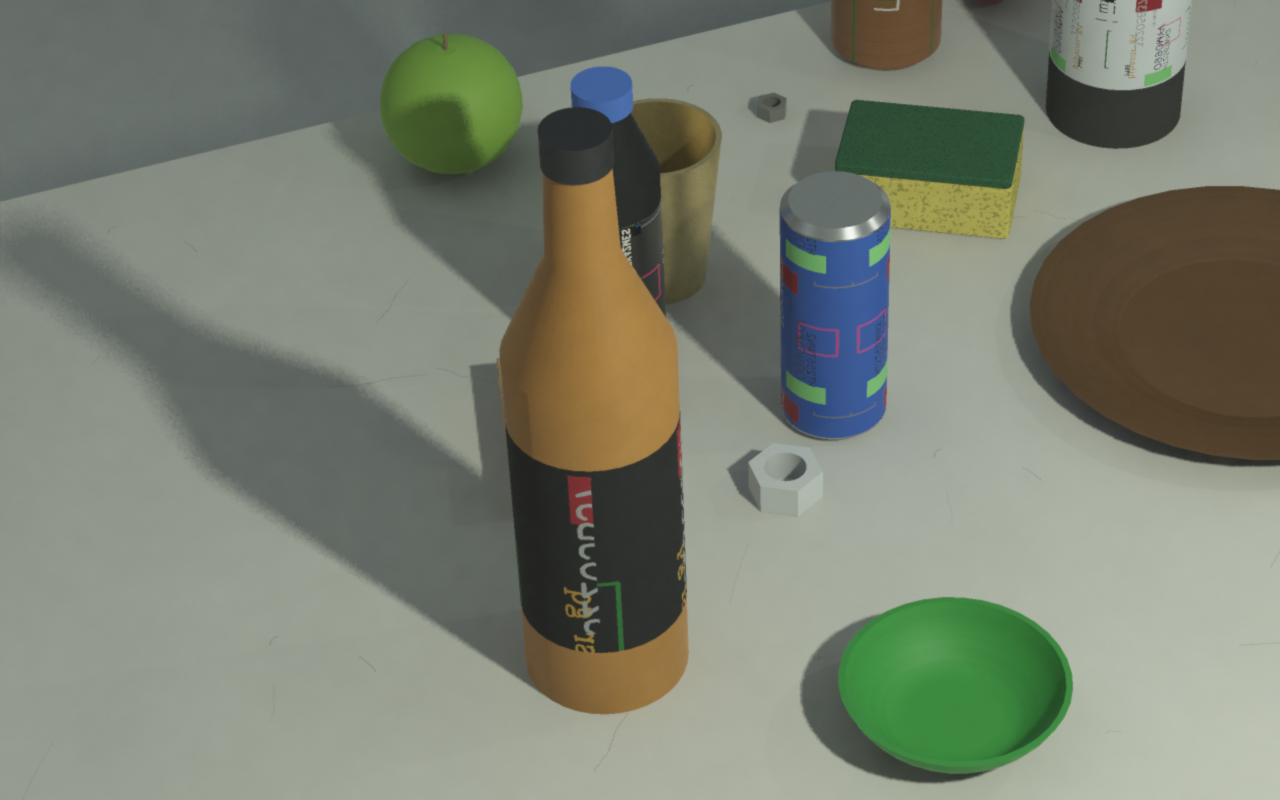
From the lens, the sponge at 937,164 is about 1.6 m away.
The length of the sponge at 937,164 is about 0.1 m.
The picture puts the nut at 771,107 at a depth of 1.7 m.
